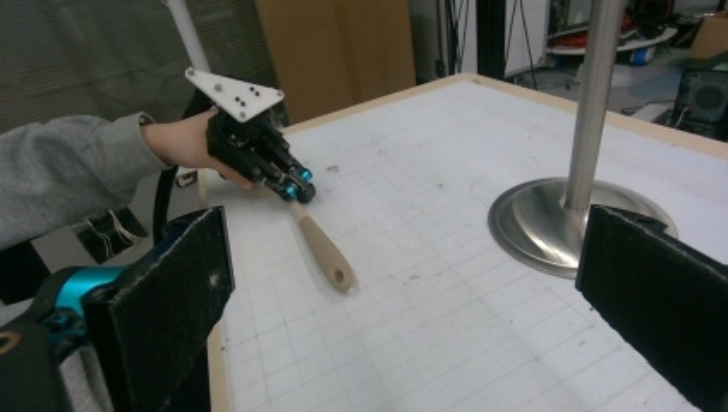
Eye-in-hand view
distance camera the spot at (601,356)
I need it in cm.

22.8 cm, roughly.

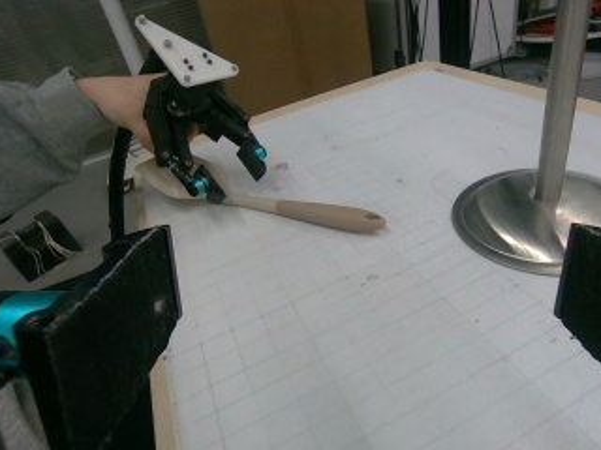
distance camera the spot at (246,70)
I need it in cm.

199.8 cm, roughly.

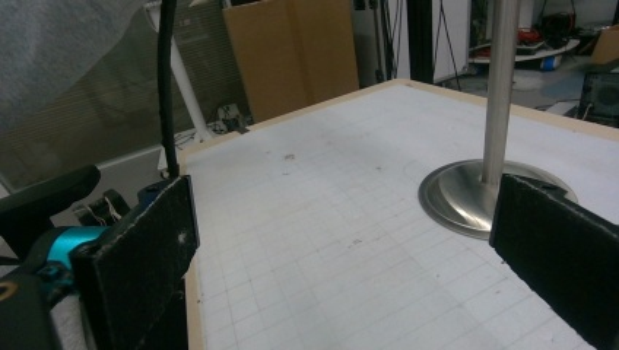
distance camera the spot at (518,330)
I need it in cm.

21.4 cm, roughly.

